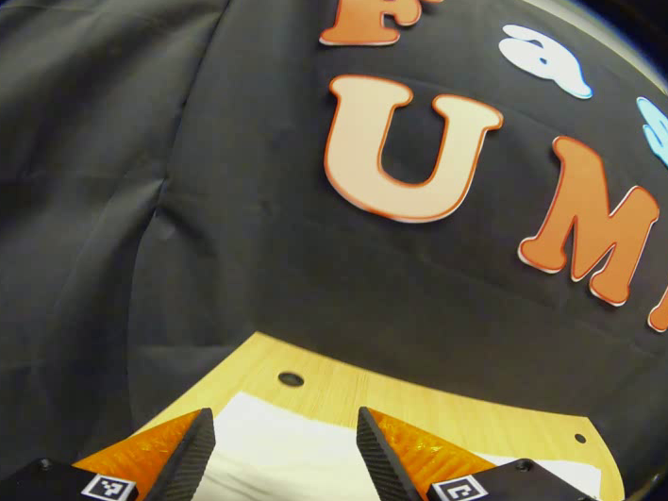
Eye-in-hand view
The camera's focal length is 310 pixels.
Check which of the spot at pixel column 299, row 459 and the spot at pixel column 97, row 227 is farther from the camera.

the spot at pixel column 97, row 227

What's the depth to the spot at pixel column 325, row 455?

about 33.7 centimetres

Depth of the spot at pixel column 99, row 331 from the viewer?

about 49.1 centimetres

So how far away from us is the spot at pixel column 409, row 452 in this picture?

about 9.3 centimetres

